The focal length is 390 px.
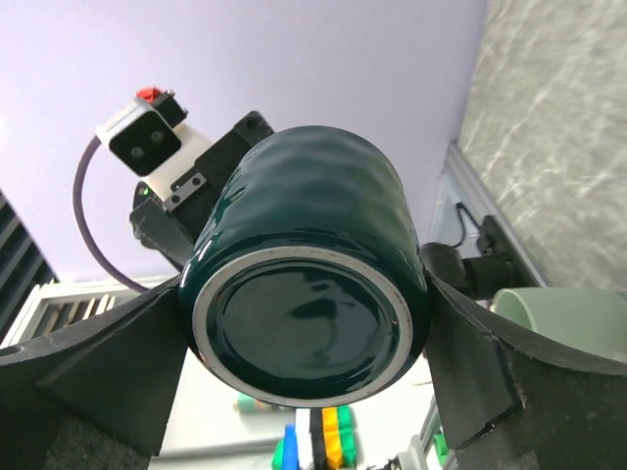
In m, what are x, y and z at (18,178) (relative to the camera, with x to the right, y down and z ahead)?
(-0.559, -0.101, 0.702)

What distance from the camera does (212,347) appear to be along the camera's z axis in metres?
0.122

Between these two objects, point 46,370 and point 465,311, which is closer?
point 46,370

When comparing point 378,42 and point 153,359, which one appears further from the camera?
point 378,42

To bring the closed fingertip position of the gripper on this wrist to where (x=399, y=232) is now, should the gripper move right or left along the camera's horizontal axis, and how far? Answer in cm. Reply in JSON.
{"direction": "right", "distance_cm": 3.0}

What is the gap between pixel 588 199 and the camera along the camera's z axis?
1.290 ft

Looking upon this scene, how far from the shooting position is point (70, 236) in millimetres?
801

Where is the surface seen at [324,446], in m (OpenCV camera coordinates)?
(0.022, 1.203, 2.156)

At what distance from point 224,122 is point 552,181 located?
50.4 centimetres

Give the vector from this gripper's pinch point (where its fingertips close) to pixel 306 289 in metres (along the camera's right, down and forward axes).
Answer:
(0.001, -0.002, -0.038)

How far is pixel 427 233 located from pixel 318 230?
814 millimetres

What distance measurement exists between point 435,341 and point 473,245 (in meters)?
0.600

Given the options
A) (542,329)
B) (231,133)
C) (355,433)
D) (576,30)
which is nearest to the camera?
(231,133)

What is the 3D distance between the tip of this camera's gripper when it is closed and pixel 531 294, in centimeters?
28.2

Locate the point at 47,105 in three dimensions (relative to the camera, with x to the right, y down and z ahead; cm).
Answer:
(-44.3, -20.7, 61.5)

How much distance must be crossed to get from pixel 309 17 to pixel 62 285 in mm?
799

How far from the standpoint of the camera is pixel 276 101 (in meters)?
0.644

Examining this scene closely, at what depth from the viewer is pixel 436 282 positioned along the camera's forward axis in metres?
0.128

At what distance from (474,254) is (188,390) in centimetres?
263.7

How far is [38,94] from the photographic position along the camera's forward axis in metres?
0.602

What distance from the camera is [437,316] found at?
0.118 meters

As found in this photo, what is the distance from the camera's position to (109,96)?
0.614 m

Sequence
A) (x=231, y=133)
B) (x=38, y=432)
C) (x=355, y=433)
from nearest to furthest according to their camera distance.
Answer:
1. (x=38, y=432)
2. (x=231, y=133)
3. (x=355, y=433)

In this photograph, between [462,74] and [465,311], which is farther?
[462,74]

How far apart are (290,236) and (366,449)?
2.298 metres

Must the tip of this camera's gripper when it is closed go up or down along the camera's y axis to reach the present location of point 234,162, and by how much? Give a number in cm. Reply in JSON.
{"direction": "up", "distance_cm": 7.1}

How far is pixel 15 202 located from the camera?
73.5 centimetres
